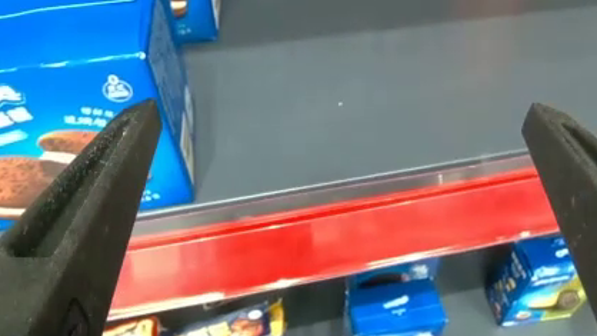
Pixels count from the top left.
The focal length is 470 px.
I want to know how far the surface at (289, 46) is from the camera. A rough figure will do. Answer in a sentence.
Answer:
Its depth is about 292 millimetres.
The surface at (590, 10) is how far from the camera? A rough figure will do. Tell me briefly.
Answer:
Close to 314 millimetres.
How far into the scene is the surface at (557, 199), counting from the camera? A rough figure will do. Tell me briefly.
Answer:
Looks like 107 millimetres.
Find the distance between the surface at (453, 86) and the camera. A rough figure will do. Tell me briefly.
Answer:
Somewhere near 266 millimetres.
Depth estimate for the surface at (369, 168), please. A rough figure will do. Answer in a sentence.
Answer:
It's roughly 228 millimetres from the lens.
